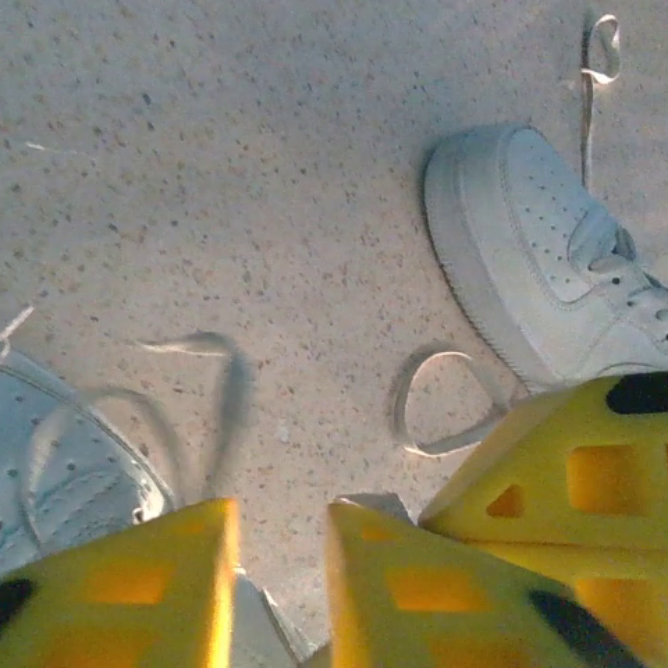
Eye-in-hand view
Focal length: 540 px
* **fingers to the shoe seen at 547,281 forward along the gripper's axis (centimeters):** 19
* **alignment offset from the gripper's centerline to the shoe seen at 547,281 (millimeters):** 133 to the right, then 27 down
